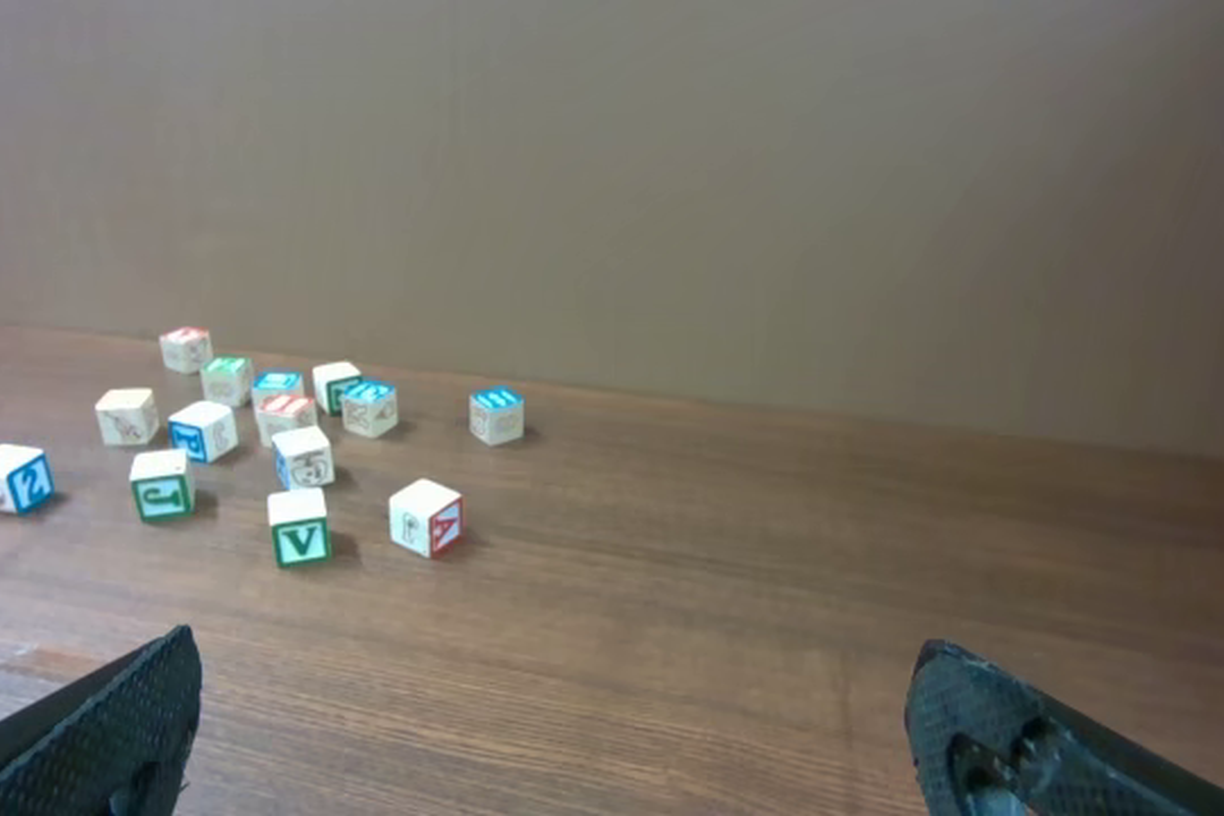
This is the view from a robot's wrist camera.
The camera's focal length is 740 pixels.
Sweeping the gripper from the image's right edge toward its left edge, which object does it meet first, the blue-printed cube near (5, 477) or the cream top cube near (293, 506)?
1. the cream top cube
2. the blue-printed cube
1.

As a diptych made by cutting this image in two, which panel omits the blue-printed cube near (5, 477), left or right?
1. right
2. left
1.

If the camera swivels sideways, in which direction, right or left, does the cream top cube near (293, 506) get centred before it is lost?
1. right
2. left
2.

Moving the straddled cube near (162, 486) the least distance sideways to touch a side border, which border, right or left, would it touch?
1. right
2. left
2.

